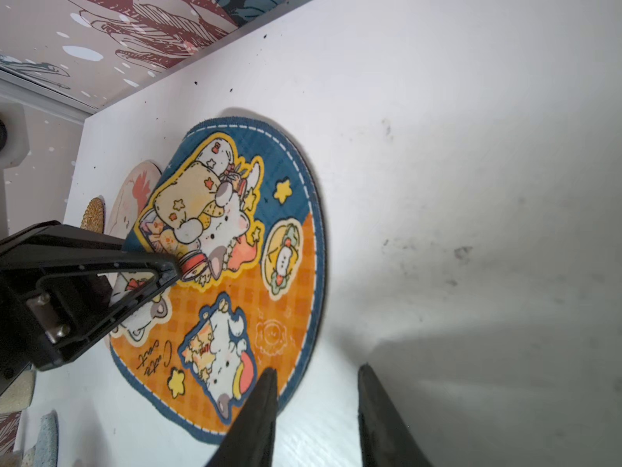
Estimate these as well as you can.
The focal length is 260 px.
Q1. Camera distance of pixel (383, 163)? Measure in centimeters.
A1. Estimated at 10.5 cm.

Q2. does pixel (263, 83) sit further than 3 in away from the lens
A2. yes

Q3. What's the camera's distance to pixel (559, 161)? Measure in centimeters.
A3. That's 7.1 cm.

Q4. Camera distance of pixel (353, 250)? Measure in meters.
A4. About 0.107 m from the camera.

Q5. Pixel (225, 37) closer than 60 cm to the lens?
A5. yes

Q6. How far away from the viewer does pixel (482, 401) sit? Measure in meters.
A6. Its depth is about 0.075 m.

